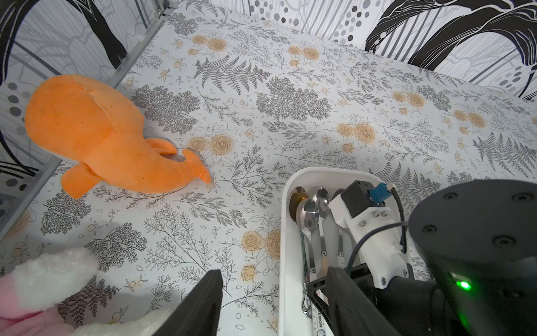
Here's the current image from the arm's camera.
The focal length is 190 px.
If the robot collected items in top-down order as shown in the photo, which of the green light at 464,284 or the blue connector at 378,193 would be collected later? The green light.
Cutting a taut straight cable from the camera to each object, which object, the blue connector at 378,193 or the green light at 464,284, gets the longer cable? The blue connector.
